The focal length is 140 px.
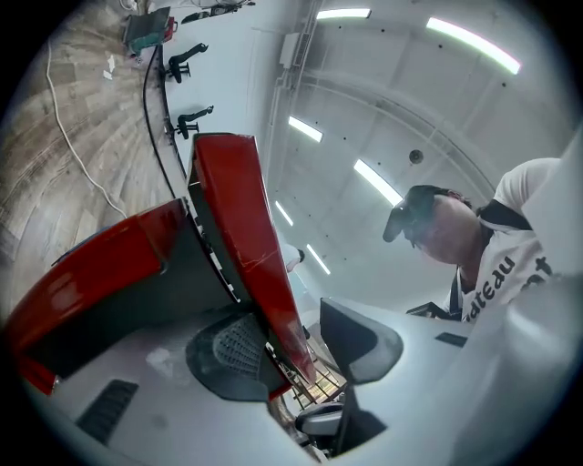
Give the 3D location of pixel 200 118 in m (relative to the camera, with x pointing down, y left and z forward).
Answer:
(-2.795, 2.317, 2.456)

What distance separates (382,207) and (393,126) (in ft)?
5.86

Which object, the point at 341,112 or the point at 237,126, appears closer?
the point at 341,112

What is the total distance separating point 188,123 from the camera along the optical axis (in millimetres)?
2314

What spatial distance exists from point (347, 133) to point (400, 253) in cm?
318.0

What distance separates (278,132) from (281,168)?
1.19 metres

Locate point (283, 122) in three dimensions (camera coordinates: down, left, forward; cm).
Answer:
(-331.5, 32.7, 355.4)

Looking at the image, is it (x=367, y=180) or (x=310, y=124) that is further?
(x=310, y=124)

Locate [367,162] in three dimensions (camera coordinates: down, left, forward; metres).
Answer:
(-1.561, -1.650, 2.727)

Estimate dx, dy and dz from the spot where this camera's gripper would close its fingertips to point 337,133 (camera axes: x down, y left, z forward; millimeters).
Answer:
(-2511, -1066, 2844)

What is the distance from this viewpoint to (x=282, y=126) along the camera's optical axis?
363.9 cm

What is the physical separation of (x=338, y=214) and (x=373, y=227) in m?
1.16

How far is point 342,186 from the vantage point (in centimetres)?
361.6

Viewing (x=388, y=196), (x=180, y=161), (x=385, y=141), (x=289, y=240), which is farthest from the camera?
(x=289, y=240)

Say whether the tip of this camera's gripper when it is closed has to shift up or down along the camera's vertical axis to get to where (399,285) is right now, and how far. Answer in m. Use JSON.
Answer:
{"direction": "down", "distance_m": 1.427}

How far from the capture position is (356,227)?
3.76 meters

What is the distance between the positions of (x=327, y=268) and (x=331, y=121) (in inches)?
165.27

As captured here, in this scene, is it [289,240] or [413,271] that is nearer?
[413,271]

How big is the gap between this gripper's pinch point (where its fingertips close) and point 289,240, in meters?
5.66

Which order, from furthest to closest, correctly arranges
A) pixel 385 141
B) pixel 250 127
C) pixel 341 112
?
1. pixel 250 127
2. pixel 341 112
3. pixel 385 141

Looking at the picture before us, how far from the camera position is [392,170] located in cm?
236.2

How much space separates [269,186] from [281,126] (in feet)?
7.37

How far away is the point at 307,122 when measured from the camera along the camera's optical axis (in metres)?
3.49

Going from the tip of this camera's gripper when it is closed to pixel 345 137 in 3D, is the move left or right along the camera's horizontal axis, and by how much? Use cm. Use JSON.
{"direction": "right", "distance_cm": 122.4}

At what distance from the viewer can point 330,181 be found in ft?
12.74

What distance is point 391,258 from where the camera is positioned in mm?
3148

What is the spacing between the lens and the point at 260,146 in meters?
4.20
